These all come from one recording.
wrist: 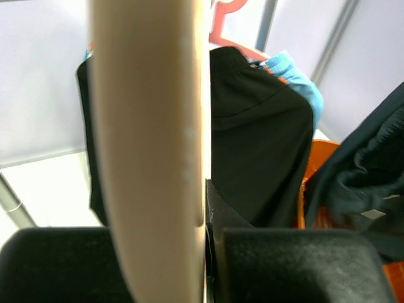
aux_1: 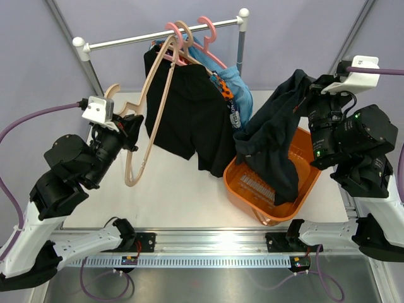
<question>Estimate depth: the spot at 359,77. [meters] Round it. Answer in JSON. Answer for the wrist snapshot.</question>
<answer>{"value_m": 0.84}</answer>
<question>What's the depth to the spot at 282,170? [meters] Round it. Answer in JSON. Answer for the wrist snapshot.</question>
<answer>{"value_m": 0.40}</answer>
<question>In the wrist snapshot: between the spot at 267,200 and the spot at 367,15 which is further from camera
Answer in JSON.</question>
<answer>{"value": "spot at 367,15"}</answer>
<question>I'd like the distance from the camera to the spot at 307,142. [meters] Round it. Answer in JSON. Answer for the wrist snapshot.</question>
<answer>{"value_m": 0.36}</answer>
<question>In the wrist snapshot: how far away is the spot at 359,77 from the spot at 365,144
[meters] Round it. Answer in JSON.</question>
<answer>{"value_m": 0.57}</answer>
